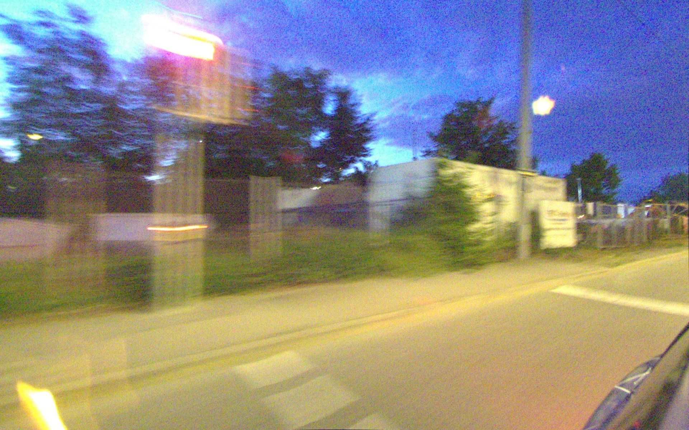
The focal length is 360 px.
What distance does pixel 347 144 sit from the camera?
19.7 metres

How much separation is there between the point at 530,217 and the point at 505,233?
2.12 m

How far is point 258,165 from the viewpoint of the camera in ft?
51.1

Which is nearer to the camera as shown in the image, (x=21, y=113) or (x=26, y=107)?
(x=21, y=113)

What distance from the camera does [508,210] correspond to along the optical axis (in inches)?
447

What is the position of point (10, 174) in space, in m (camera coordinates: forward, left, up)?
(11.77, 10.88, 1.16)

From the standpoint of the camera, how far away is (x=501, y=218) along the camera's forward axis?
1108 cm

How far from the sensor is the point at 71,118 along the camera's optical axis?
12.4 meters

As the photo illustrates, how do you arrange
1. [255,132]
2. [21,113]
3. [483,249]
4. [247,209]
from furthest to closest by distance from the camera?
1. [247,209]
2. [255,132]
3. [21,113]
4. [483,249]

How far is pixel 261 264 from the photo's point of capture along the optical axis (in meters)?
6.17

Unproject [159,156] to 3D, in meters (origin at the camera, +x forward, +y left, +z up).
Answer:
(16.45, 8.32, 2.40)

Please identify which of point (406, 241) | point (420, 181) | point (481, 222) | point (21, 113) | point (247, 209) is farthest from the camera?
point (247, 209)

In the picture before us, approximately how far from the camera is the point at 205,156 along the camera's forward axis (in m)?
16.3

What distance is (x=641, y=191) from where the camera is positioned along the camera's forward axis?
69938 millimetres

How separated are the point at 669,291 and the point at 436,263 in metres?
4.34

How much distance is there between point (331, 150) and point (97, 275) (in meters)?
16.4

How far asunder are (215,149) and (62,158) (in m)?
5.53

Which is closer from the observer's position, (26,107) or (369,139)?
(26,107)

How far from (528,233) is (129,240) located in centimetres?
1255

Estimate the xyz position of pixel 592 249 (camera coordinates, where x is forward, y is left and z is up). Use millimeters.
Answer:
(12804, -9087, -1343)

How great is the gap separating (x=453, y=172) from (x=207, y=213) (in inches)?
495

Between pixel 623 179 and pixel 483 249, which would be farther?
pixel 623 179

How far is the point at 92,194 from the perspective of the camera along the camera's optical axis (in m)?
14.9
